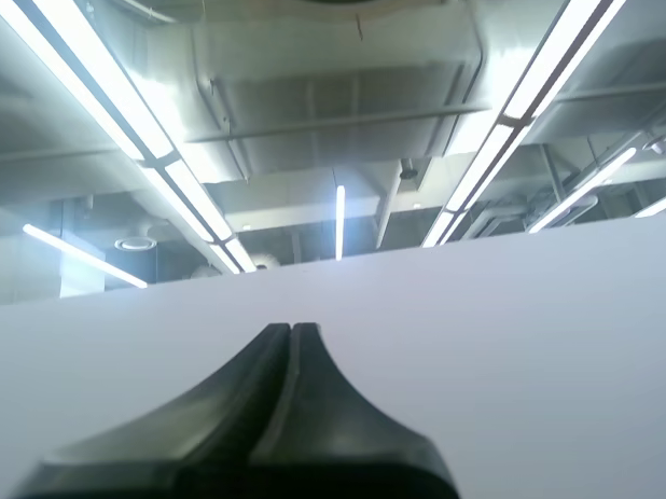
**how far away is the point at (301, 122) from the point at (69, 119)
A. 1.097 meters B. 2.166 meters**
A

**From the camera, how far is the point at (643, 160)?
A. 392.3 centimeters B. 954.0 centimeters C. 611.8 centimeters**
A

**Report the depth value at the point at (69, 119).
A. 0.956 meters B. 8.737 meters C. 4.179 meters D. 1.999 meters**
D

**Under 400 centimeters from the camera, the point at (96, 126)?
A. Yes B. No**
A

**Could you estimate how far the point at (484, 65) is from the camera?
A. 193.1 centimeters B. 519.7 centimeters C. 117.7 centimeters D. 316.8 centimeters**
A

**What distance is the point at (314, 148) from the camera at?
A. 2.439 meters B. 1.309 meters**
A

